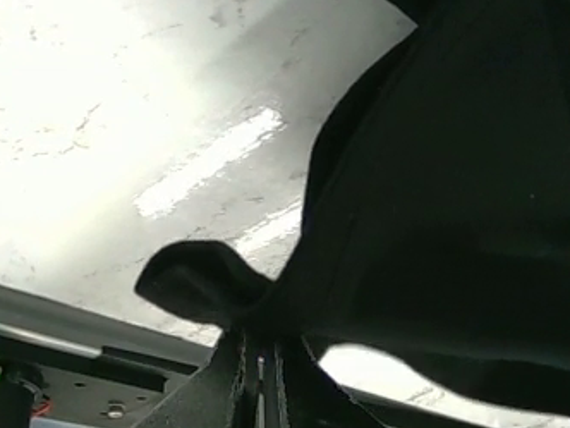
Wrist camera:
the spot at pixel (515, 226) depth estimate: 23.9 centimeters
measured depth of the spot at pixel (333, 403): 9.1 centimeters
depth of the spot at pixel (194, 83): 18.5 centimeters
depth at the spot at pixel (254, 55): 17.7 centimeters
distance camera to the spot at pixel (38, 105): 19.0 centimeters
